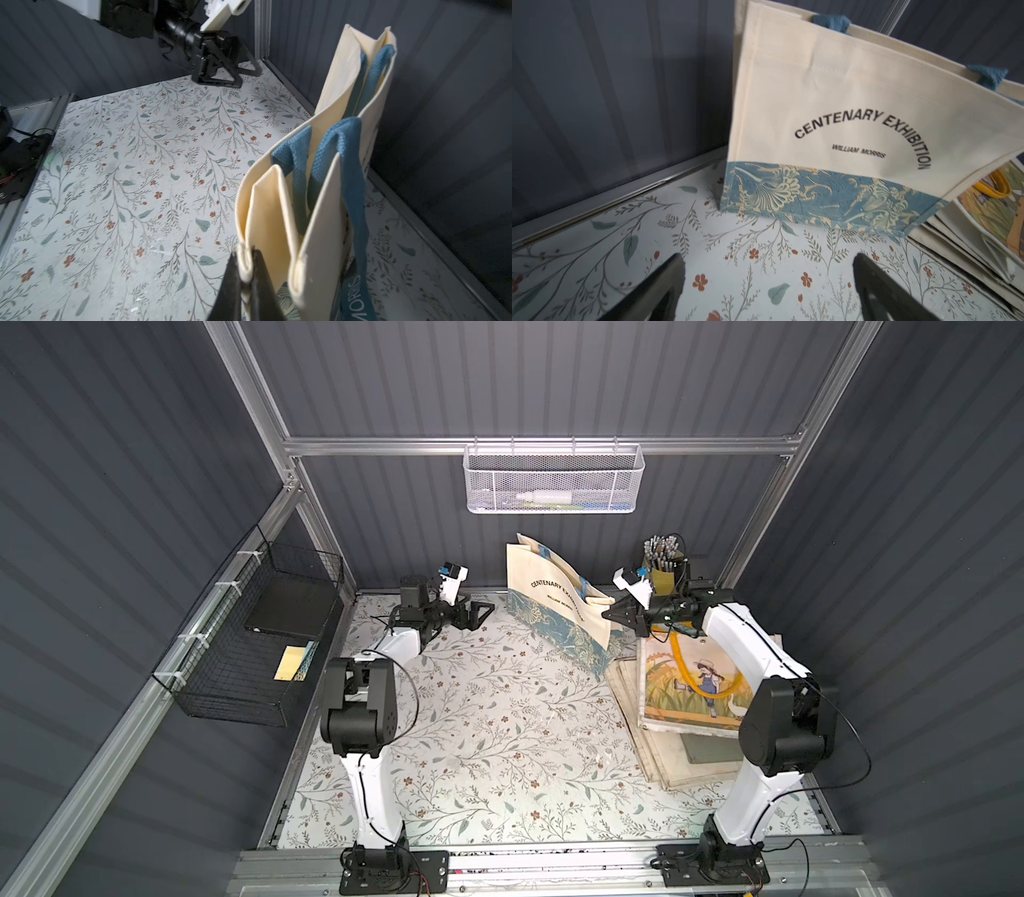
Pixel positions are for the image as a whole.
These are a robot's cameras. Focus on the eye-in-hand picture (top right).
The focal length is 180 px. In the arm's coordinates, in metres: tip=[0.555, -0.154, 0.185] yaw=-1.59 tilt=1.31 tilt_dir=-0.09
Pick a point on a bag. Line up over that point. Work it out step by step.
Bag: pixel (845, 110)
Spot straight below the gripper: (729, 318)
Error right in the image ≈ 0.064 m
Error up in the image ≈ 0.114 m
Image right, in the arm's axes = (cos(yaw), sin(yaw)) = (cos(-1.59), sin(-1.59)) = (-0.019, -1.000)
Image up, in the arm's axes = (-sin(yaw), cos(yaw)) = (1.000, -0.019)
Move = error right × image right + error up × image up = 0.064 × (-0.019, -1.000) + 0.114 × (1.000, -0.019) = (0.113, -0.066) m
New position = tip + move = (0.555, -0.154) + (0.113, -0.066) = (0.668, -0.220) m
Distance to move = √(0.113² + (-0.066)²) = 0.131 m
Lined up already (within 0.02 m)? 0.131 ≥ 0.02, so no
